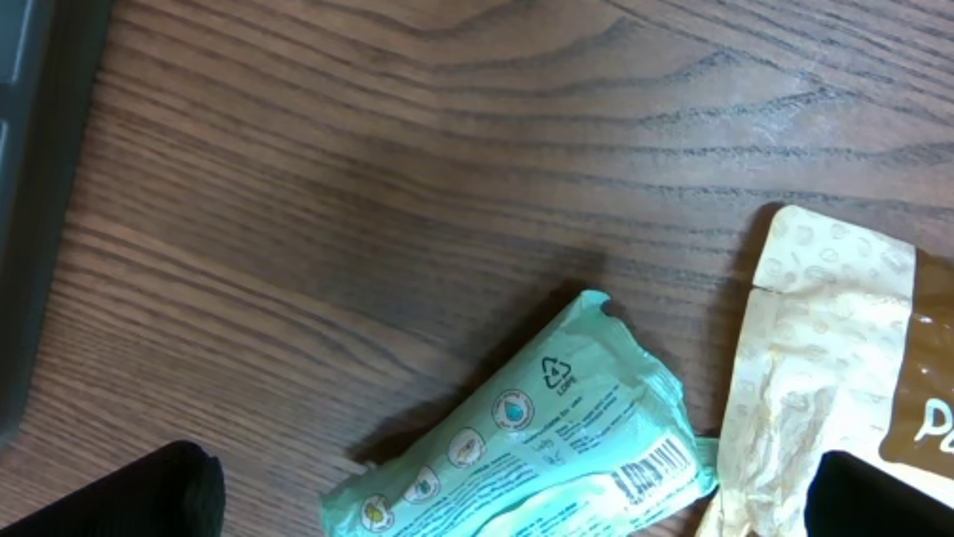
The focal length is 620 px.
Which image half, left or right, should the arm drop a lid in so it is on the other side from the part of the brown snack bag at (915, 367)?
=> left
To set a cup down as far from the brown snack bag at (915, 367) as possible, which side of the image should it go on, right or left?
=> left
